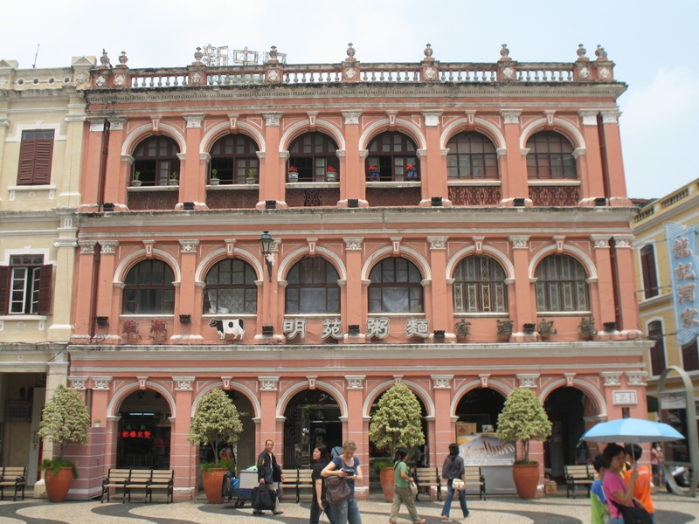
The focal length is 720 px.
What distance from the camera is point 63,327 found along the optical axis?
75.3ft

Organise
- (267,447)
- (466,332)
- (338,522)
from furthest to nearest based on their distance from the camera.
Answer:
(466,332) → (267,447) → (338,522)

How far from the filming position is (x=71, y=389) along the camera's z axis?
2166cm

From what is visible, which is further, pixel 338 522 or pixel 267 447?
pixel 267 447

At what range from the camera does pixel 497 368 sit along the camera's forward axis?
22.2 metres

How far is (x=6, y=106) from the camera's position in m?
24.6

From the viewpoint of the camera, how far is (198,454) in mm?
22500

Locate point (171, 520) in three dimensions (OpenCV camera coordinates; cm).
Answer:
(-422, 614, 1709)

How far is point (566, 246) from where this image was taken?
75.8 ft

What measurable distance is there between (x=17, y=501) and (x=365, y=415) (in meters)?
10.4

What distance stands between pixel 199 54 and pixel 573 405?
17.5m

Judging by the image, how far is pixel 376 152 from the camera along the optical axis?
24.3 m

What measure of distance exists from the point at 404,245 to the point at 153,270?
27.3 feet

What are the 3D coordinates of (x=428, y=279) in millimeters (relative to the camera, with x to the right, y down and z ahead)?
(2513, 541, 22906)

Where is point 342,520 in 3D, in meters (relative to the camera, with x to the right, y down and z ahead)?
(-0.11, 4.33, 12.05)

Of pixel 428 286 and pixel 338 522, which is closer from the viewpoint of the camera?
pixel 338 522

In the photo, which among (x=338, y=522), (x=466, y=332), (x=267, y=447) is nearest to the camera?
(x=338, y=522)

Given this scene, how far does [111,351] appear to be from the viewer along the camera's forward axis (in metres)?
22.5

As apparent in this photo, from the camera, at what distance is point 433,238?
75.5ft

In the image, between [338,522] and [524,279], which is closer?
[338,522]

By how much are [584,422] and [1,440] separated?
20.0 metres

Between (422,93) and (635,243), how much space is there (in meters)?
15.3

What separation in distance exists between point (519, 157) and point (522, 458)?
955 cm
